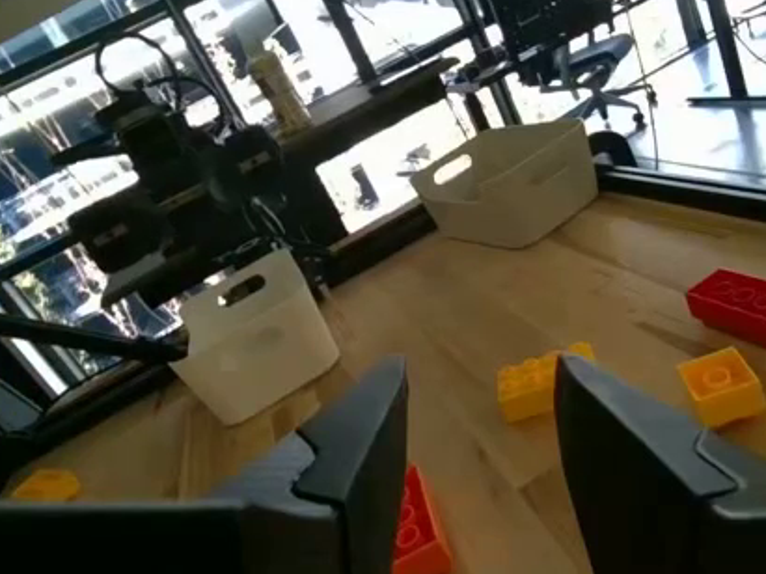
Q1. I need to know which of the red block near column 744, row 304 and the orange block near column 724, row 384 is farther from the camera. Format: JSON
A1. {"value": "red block"}

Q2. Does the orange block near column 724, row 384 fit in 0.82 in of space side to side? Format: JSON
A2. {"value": false}

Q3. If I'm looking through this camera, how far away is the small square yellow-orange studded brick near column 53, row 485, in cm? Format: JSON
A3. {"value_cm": 57.6}

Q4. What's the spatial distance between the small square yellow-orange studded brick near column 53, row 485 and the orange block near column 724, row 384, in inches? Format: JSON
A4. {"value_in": 23.5}

